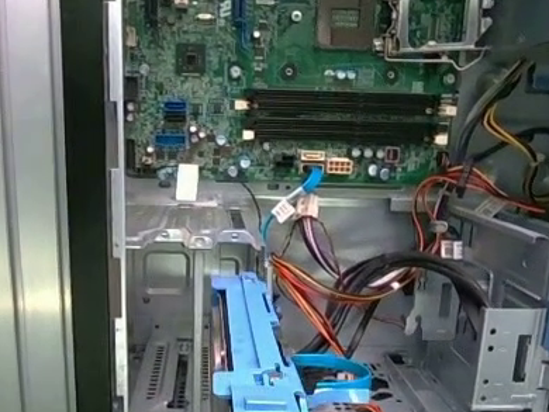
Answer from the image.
Is the spot at pixel column 365, row 408 set back farther from the camera than the spot at pixel column 349, row 30? Yes or no?

No

Which is closer to where the photo was taken from, the spot at pixel column 304, row 101 or the spot at pixel column 240, row 336?

The spot at pixel column 240, row 336

From this vantage point, how far off is the spot at pixel column 87, row 2?

9.8 inches

